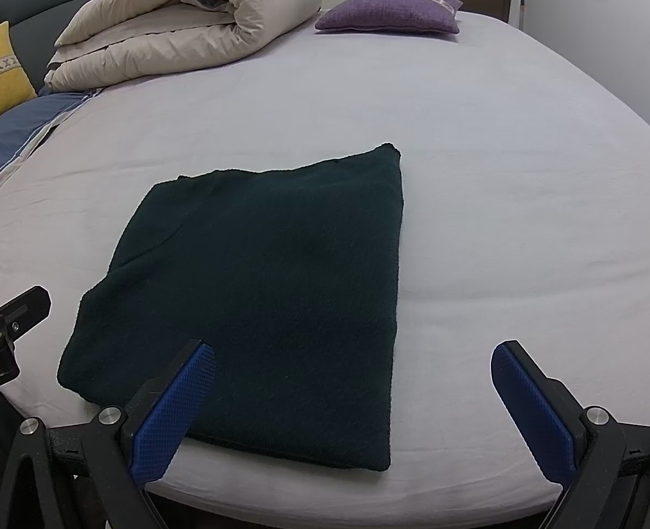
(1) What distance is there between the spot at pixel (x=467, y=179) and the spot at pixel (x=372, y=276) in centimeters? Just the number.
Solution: 19
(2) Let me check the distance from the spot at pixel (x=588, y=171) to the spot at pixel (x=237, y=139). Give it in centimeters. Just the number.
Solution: 52
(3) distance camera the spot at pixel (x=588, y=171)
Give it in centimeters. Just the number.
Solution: 37
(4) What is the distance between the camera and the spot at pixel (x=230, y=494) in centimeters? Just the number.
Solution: 19
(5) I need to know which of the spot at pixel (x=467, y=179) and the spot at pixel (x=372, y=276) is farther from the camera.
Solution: spot at pixel (x=467, y=179)
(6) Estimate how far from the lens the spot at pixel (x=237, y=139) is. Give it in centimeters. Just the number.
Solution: 45
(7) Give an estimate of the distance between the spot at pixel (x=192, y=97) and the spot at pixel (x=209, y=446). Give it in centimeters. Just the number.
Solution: 64
